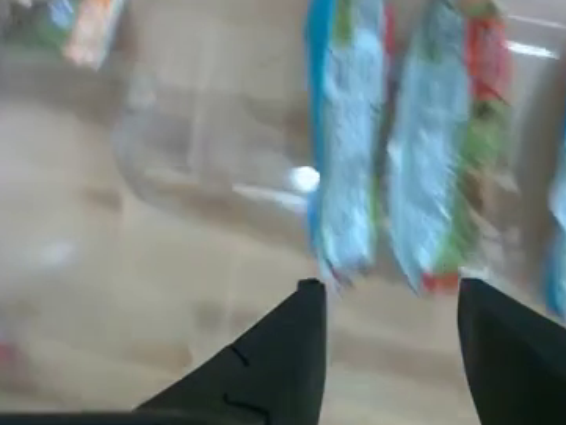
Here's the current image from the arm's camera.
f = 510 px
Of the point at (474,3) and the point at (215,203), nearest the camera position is the point at (474,3).
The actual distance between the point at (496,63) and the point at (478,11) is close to 1.9 centimeters.
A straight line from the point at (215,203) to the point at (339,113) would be 8.0 centimeters long.
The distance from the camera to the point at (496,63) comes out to 18.0 centimeters.
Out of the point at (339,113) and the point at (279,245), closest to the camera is the point at (339,113).
